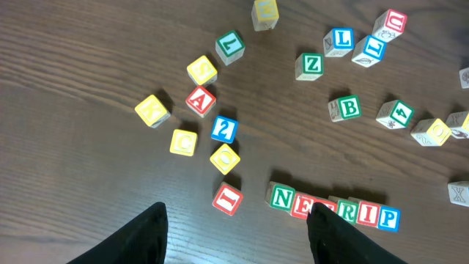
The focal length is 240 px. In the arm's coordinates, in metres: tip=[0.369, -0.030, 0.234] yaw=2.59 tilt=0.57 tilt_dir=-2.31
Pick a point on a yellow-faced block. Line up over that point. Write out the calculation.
Yellow-faced block: pixel (225, 158)
Going straight down, the gripper lands at: (215, 173)
Error right in the image ≈ 0.012 m
Error up in the image ≈ 0.021 m
Image right, in the arm's axes = (cos(yaw), sin(yaw)) = (cos(2.59), sin(2.59)) = (-0.852, 0.524)
Image up, in the arm's axes = (-sin(yaw), cos(yaw)) = (-0.524, -0.852)
Move = error right · image right + error up · image up = 0.012 · (-0.852, 0.524) + 0.021 · (-0.524, -0.852) = (-0.021, -0.012) m
New position = tip + move = (0.369, -0.030) + (-0.021, -0.012) = (0.348, -0.042) m
Length of the move = √((-0.021)² + (-0.012)²) = 0.024 m
Already lined up (within 0.02 m)? 0.024 ≥ 0.02, so no
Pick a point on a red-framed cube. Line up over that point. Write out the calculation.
Red-framed cube: pixel (201, 101)
Going straight down, the gripper lands at: (215, 173)
Error right in the image ≈ -0.020 m
Error up in the image ≈ 0.094 m
Image right, in the arm's axes = (cos(yaw), sin(yaw)) = (cos(2.59), sin(2.59)) = (-0.852, 0.524)
Image up, in the arm's axes = (-sin(yaw), cos(yaw)) = (-0.524, -0.852)
Move = error right · image right + error up · image up = -0.020 · (-0.852, 0.524) + 0.094 · (-0.524, -0.852) = (-0.032, -0.091) m
New position = tip + move = (0.369, -0.030) + (-0.032, -0.091) = (0.337, -0.121) m
Length of the move = √((-0.032)² + (-0.091)²) = 0.096 m
Already lined up (within 0.02 m)? 0.096 ≥ 0.02, so no
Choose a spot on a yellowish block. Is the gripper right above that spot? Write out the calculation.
Yellowish block: pixel (202, 72)
Going straight down, the gripper lands at: (215, 173)
Error right in the image ≈ -0.020 m
Error up in the image ≈ 0.133 m
Image right, in the arm's axes = (cos(yaw), sin(yaw)) = (cos(2.59), sin(2.59)) = (-0.852, 0.524)
Image up, in the arm's axes = (-sin(yaw), cos(yaw)) = (-0.524, -0.852)
Move = error right · image right + error up · image up = -0.020 · (-0.852, 0.524) + 0.133 · (-0.524, -0.852) = (-0.053, -0.124) m
New position = tip + move = (0.369, -0.030) + (-0.053, -0.124) = (0.316, -0.154) m
Length of the move = √((-0.053)² + (-0.124)²) = 0.135 m
Lined up (within 0.02 m)? 0.135 ≥ 0.02, so no
